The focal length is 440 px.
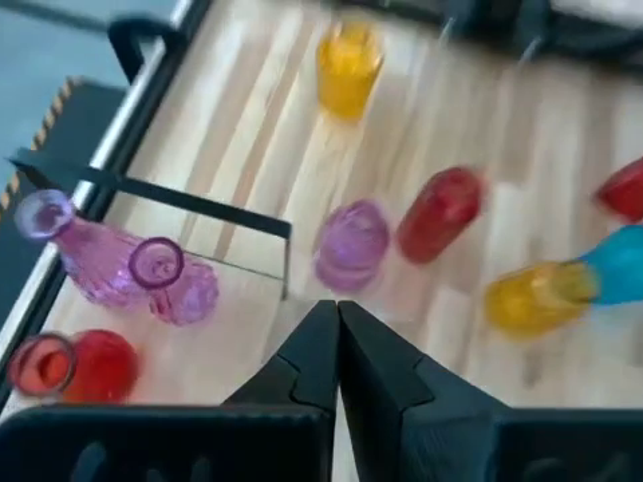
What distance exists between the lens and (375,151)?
513 mm

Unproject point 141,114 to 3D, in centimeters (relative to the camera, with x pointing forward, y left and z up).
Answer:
(49.5, 21.0, 14.7)

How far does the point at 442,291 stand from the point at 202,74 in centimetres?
38.5

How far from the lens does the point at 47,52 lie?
5.105 feet

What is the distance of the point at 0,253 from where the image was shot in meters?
1.27

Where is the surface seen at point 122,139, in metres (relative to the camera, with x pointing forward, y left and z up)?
(0.480, 0.225, 0.115)

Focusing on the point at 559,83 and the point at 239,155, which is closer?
the point at 239,155

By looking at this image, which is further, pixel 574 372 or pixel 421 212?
pixel 574 372

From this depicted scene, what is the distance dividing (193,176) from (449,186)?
0.28 meters

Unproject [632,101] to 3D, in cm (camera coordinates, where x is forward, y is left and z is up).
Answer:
(56.7, -39.6, 17.8)

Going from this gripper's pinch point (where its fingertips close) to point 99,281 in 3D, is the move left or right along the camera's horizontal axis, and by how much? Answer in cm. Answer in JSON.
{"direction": "left", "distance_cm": 17.9}

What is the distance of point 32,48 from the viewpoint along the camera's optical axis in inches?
61.32

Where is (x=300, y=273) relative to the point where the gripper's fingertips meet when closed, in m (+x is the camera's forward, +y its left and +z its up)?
(0.346, 0.027, -0.015)

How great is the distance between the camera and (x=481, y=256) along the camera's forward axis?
0.48m

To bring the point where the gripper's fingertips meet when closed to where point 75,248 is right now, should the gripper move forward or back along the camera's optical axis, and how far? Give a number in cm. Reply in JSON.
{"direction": "forward", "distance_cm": 18.3}

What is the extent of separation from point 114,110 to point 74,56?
314 millimetres

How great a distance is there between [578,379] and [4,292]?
143.8 centimetres

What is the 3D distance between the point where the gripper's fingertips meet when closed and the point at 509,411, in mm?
73

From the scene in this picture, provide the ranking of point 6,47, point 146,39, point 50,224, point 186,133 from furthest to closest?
point 6,47, point 146,39, point 186,133, point 50,224

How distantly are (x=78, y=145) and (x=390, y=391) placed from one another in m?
1.62

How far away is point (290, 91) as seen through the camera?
535mm

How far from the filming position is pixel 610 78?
0.58 metres

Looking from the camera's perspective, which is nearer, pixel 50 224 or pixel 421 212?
pixel 50 224

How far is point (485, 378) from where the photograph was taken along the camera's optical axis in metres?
0.43

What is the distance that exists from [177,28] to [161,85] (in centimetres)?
7.2

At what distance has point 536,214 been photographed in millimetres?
500

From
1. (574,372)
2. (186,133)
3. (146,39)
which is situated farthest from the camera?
(146,39)
